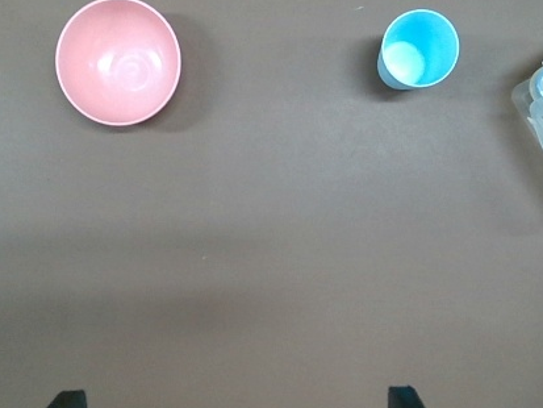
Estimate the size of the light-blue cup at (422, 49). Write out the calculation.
Real span ≈ 8.7 cm
Edge pixels: (380, 49), (459, 49)
Span in the image = 459 − 380 = 79 px
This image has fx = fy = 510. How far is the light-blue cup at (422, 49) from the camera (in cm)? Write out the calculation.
Depth = focal length × real span / span in the image = 510 × 8.7 / 79 = 56.2 cm
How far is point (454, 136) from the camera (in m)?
0.586
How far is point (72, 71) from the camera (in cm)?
55.4
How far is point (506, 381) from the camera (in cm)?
60.7
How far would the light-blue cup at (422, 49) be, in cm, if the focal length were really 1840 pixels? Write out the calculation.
Depth = focal length × real span / span in the image = 1840 × 8.7 / 79 = 202.6 cm
